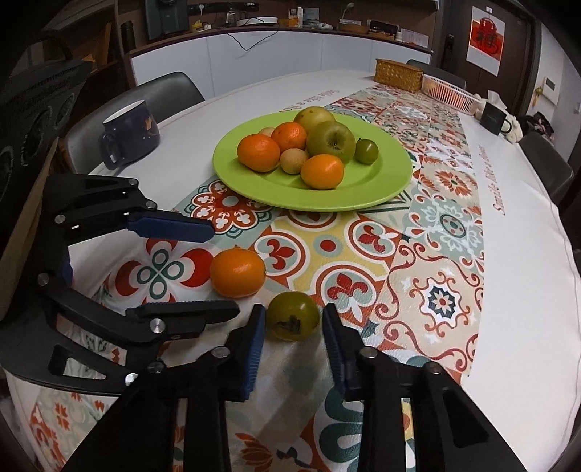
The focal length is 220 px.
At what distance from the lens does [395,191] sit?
0.175 metres

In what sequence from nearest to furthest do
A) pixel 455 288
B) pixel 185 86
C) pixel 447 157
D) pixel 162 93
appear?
pixel 455 288 → pixel 447 157 → pixel 162 93 → pixel 185 86

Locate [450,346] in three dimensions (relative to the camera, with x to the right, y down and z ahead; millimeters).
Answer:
(109, 68, 118)

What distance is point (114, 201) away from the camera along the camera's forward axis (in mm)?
100

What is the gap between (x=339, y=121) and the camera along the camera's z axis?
275 mm

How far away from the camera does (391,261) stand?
0.525 ft

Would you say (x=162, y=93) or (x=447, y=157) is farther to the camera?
(x=162, y=93)

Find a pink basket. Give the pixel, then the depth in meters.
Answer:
[448,92], 0.486 meters

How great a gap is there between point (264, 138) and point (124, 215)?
140 mm

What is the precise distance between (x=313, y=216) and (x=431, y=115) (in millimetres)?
496

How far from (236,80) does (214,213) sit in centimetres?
119.0

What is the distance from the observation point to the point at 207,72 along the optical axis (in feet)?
2.554

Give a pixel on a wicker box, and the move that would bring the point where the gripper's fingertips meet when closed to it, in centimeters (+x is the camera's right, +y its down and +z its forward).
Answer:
[397, 74], offset (35.6, -64.1, 40.0)

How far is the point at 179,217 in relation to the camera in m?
0.129

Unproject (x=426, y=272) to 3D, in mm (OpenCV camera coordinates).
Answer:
(104, 18, 153)

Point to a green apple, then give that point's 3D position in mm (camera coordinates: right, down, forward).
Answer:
(331, 139), at (35, -102, 188)

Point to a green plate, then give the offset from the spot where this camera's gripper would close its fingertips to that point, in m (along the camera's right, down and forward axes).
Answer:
(392, 174), offset (0.097, -0.111, 0.069)

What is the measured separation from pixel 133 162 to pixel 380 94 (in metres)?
0.596

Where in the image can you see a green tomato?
[292,316]

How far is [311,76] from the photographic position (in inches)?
22.98

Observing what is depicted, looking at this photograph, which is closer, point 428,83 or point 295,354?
point 295,354

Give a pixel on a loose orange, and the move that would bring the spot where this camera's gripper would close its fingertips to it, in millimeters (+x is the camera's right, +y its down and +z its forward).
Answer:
(238, 272), offset (-33, -23, -2)

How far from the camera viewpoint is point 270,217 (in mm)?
187
